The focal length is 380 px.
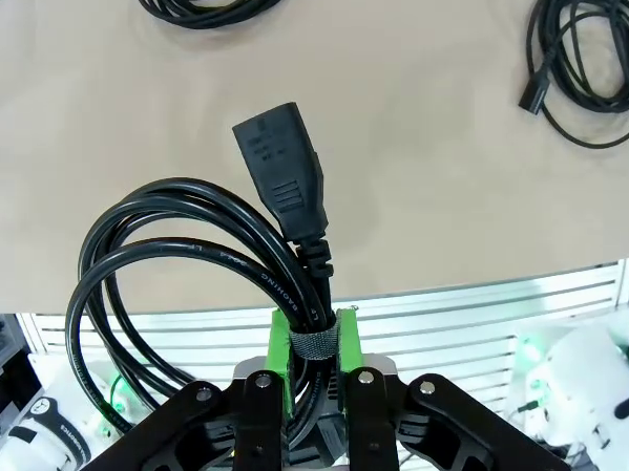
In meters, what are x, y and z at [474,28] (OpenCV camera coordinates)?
(0.120, -0.156, 0.240)

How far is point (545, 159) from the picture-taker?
26.6 cm

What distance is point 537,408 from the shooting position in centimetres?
45.6

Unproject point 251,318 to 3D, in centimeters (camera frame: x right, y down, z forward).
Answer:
(-8.3, 10.9, 49.0)

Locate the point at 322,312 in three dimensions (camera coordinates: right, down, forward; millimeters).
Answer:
(3, 27, 131)

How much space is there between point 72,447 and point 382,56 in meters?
0.622

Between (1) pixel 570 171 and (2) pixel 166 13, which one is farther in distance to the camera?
(1) pixel 570 171

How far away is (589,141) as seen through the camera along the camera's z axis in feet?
0.844

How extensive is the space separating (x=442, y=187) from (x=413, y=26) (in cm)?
12.4

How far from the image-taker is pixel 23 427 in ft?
1.268

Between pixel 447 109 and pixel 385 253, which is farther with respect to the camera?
pixel 385 253

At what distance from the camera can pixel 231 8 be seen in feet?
0.754

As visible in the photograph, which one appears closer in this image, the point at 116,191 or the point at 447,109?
the point at 447,109

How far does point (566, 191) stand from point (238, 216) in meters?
0.282

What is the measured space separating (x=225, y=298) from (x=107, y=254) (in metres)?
0.194

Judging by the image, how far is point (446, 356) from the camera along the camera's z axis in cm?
49.2

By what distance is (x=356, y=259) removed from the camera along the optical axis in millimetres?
300

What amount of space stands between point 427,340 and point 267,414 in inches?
17.28

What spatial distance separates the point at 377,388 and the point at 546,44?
0.920 feet

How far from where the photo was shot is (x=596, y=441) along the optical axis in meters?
0.317

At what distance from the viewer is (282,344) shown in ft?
0.417
